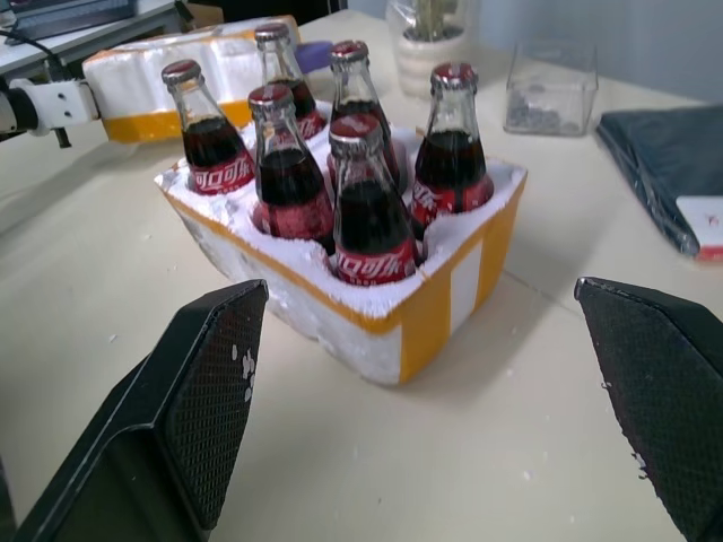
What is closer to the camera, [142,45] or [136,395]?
[136,395]

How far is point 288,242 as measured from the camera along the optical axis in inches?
11.88

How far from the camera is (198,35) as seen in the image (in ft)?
1.825

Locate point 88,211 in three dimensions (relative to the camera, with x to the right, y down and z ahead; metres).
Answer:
(-0.328, -0.072, 0.545)

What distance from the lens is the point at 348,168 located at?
235mm

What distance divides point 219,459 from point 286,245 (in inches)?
9.23

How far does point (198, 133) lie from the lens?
13.32 inches

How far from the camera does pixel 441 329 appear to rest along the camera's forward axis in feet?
1.036

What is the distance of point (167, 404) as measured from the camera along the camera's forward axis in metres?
0.059

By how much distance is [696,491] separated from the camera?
0.213 ft

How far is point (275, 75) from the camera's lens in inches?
15.34

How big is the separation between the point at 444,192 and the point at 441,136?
0.121ft

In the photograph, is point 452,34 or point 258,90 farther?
point 452,34

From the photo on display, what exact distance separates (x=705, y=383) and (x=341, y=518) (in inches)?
10.02

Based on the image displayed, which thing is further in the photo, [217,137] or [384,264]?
[217,137]

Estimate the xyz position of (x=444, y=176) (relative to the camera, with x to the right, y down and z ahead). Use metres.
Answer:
(0.058, -0.061, 0.293)

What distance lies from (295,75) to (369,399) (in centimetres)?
28.7

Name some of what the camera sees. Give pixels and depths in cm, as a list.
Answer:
- bottles [339, 169]: 24.0 cm
